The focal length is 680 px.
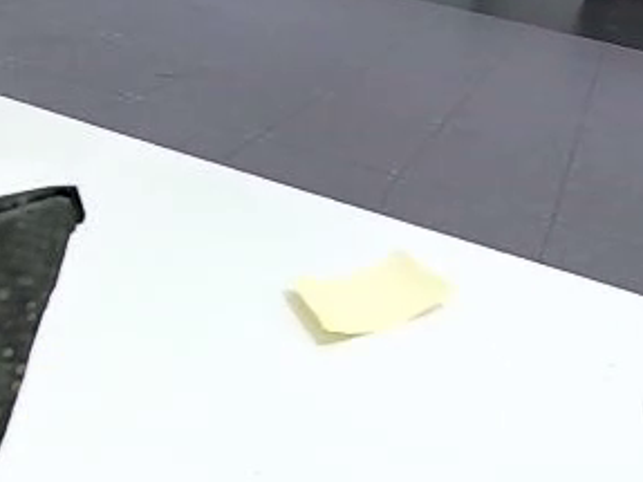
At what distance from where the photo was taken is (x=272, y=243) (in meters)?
0.466

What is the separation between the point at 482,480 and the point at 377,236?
0.205 meters

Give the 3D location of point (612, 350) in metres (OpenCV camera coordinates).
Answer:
(0.174, 0.067, 0.390)

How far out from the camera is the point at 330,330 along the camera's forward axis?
15.28 inches

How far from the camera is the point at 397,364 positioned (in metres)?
0.372

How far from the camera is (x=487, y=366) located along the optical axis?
0.373 meters

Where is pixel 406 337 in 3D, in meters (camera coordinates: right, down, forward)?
(0.049, 0.055, 0.390)

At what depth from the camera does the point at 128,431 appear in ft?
1.081

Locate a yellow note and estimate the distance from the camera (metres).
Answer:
(370, 294), 0.415 metres

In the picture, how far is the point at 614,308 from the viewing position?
42.5 centimetres

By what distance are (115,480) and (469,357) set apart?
0.593 ft

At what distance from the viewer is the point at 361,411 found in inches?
13.53

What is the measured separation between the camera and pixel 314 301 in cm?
40.5
